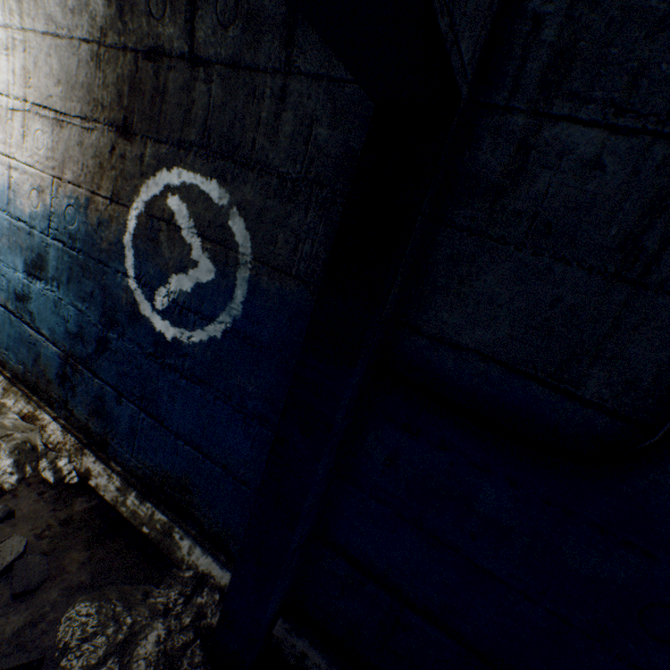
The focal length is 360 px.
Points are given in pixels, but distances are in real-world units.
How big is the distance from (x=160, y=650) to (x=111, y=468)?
104 centimetres

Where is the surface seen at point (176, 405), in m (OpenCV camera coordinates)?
(-0.79, 0.36, 1.83)

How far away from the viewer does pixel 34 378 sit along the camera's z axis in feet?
8.05

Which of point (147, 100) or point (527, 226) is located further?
point (147, 100)

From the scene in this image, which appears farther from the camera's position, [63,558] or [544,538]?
[63,558]

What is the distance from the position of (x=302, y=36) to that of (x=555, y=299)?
1.19 m

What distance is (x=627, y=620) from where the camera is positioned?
102cm

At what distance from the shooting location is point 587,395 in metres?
1.02

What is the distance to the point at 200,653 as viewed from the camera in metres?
1.46

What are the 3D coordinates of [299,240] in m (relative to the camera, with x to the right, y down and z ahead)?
(-0.14, -0.36, 1.40)

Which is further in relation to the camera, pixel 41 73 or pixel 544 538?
pixel 41 73

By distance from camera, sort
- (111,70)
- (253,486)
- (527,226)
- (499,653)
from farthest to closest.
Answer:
1. (111,70)
2. (253,486)
3. (499,653)
4. (527,226)

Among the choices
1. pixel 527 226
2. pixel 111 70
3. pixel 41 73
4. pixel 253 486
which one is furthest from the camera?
pixel 41 73

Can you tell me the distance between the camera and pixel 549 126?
0.99 metres

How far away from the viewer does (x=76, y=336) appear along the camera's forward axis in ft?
7.11

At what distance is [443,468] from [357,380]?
0.47 m

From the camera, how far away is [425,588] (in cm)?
131

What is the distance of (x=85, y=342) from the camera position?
213cm

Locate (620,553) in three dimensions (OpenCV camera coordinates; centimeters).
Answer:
(82, 63, 101)

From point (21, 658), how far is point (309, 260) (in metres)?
1.80

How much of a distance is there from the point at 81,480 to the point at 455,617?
2132mm

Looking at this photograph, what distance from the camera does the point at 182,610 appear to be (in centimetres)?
159

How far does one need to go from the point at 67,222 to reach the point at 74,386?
0.97 m
